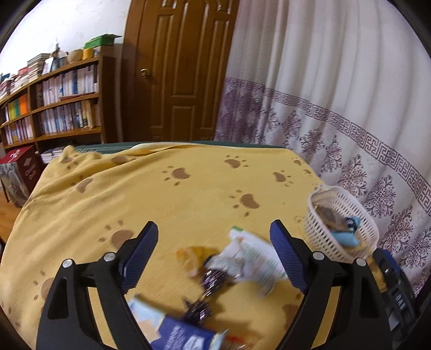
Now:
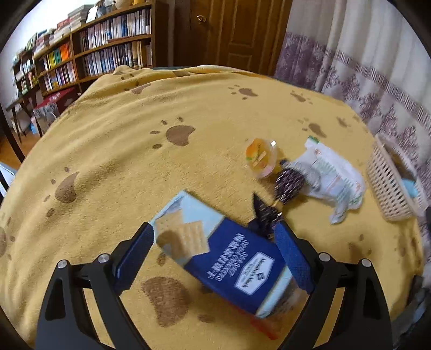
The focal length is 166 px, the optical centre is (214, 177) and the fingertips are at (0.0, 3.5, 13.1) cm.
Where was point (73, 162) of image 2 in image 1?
[46, 267]
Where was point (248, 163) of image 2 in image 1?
[179, 264]
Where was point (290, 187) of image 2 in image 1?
[213, 284]
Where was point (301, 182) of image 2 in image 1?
[223, 278]
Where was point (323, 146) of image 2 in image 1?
[246, 234]
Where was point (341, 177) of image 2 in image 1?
[266, 259]
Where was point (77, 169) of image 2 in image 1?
[52, 275]
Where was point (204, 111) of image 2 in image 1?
[140, 209]
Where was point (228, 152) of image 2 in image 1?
[162, 254]
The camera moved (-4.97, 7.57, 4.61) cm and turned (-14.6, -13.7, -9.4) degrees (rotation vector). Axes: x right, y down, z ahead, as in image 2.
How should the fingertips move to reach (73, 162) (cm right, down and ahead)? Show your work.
In image 1: (46, 267)
Lens distortion: too large to triangulate
Depth ≈ 16.0 cm
Right of the camera ≈ -18.5 cm
Down from the camera ≈ -2.0 cm
From the fingertips = (right, down, depth) - fingertips = (-18.5, -2.0, 16.0) - (0.0, 3.5, 13.1) = (-18.5, -5.5, 2.9) cm
Would the fingertips close on that exact spot? no
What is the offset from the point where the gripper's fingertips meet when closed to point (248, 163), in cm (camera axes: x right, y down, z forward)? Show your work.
In image 1: (179, 264)
Lens distortion: too large to triangulate
Depth ≈ 18.7 cm
Right of the camera ≈ 4.0 cm
Down from the camera ≈ -1.6 cm
From the fingertips = (right, down, depth) - fingertips = (4.0, -1.6, 18.7) - (0.0, 3.5, 13.1) = (4.0, -5.1, 5.6) cm
Would the fingertips close on that exact spot? no
